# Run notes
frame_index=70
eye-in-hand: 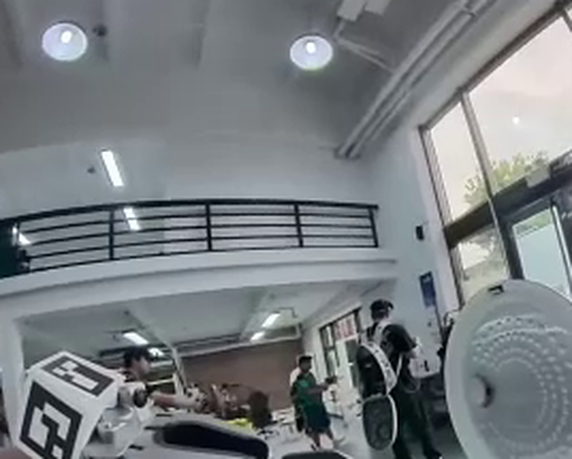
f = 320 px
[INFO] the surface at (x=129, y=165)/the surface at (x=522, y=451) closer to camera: the surface at (x=522, y=451)
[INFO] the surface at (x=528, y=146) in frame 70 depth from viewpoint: 3.0 m
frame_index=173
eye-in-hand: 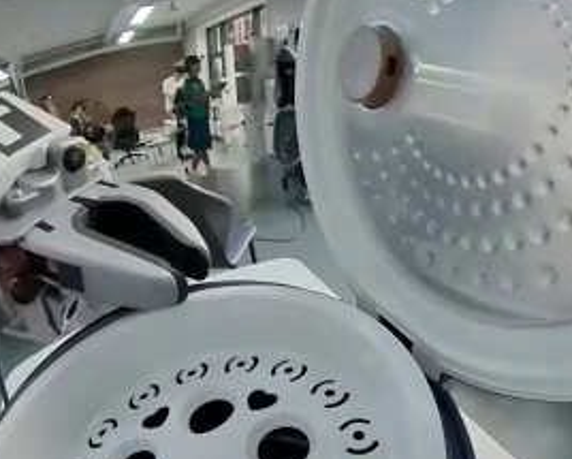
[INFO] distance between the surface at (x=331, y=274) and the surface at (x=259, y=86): 3.8 m
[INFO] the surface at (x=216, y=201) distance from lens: 1.3 m
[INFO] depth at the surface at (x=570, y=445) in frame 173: 0.8 m
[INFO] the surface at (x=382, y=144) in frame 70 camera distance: 5.4 m
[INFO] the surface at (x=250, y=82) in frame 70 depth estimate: 5.5 m
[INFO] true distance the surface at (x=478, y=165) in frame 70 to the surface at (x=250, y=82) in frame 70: 3.7 m
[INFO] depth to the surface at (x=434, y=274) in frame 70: 4.1 m
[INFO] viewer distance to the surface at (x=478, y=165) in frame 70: 3.7 m
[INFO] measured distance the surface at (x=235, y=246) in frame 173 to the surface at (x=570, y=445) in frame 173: 1.8 m
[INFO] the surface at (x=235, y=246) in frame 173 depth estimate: 1.5 m
